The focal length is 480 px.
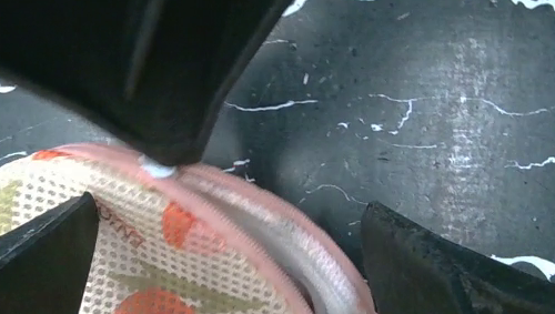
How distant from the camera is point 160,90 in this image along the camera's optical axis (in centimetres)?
10.4

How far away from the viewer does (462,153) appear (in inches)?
7.89

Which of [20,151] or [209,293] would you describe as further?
[20,151]

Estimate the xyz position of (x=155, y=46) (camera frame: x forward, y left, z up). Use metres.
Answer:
(0.091, 0.024, 0.022)

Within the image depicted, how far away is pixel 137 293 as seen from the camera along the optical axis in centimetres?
15.3

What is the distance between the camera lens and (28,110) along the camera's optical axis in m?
0.223

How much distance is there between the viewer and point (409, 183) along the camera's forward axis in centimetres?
20.2

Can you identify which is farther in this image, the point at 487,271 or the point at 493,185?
the point at 493,185

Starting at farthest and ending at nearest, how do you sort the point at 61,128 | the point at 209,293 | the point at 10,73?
the point at 61,128, the point at 209,293, the point at 10,73

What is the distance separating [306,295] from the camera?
5.64 inches

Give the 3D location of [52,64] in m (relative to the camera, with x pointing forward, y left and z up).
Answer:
(0.085, 0.042, 0.017)

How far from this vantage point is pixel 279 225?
0.462 feet

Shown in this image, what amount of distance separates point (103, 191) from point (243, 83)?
9.2 cm

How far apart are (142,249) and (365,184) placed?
9.9 centimetres

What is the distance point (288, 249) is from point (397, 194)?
0.078m

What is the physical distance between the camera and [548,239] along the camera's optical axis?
195mm

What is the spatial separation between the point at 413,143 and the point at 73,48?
5.91 inches

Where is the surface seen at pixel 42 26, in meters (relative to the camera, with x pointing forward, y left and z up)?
(0.079, 0.041, 0.023)

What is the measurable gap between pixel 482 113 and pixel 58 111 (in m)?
0.188

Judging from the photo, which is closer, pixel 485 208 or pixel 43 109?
pixel 485 208

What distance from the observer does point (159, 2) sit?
8.0cm

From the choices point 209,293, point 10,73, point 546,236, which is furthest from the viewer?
point 546,236

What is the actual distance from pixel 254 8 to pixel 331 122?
12.2 centimetres
